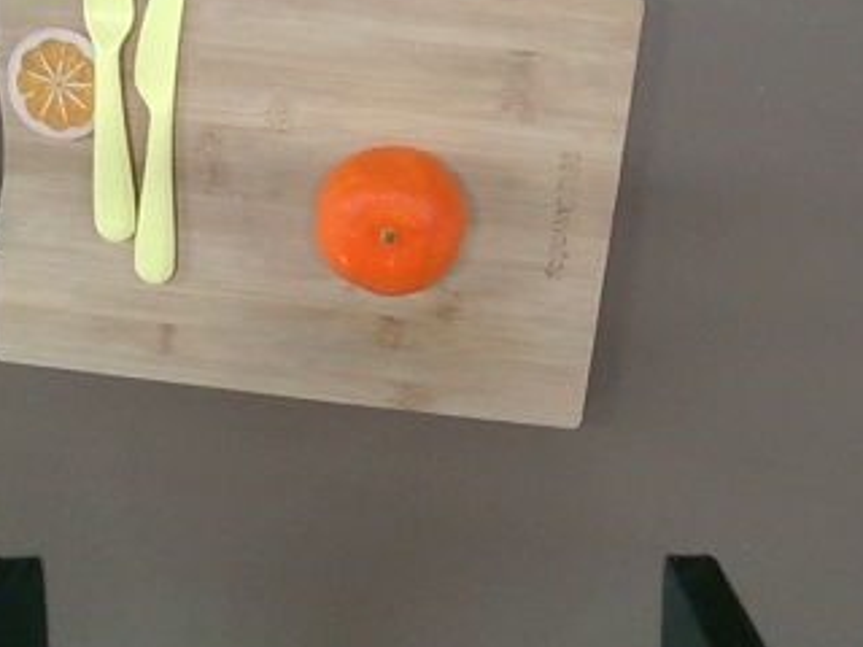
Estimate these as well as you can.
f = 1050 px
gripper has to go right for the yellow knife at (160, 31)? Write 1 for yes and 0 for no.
0
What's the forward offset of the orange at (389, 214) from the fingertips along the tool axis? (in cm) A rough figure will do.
33cm
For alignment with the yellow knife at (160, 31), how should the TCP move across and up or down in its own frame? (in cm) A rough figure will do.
left by 12cm, up by 11cm
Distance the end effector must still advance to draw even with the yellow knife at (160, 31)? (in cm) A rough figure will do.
38cm
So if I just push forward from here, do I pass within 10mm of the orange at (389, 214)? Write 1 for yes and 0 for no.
0
